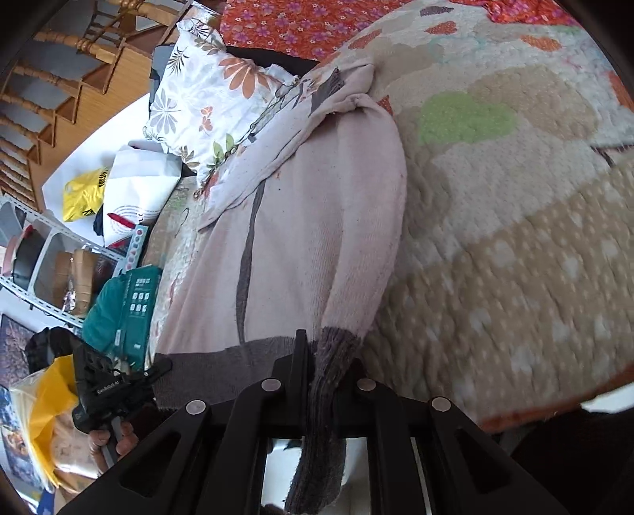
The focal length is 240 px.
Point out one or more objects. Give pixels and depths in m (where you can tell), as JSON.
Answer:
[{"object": "floral pillow", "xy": [213, 99], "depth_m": 0.477}, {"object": "teal box", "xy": [126, 309], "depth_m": 0.638}, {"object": "sweater", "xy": [300, 238]}, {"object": "sleeve", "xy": [277, 149]}]

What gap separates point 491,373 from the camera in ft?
0.295

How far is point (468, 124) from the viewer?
0.447 feet

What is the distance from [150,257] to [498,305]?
96.3 centimetres

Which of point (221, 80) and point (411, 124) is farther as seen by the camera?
point (221, 80)

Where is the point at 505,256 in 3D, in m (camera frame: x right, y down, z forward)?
(0.104, -0.009, 0.101)

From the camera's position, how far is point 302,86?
0.382m

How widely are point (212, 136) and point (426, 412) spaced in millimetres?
725

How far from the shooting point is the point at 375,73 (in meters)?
0.256

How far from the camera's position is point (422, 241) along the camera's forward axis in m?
0.144

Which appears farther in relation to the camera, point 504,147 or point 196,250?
point 196,250

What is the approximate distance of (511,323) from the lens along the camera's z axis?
0.090 metres

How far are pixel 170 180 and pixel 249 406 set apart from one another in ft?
3.261

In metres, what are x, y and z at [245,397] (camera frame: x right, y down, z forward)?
(-0.023, 0.043, 0.075)

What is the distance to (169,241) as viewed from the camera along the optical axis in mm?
783

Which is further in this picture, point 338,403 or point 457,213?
point 457,213

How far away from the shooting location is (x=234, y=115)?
507 mm

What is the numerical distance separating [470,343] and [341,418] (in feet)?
0.263
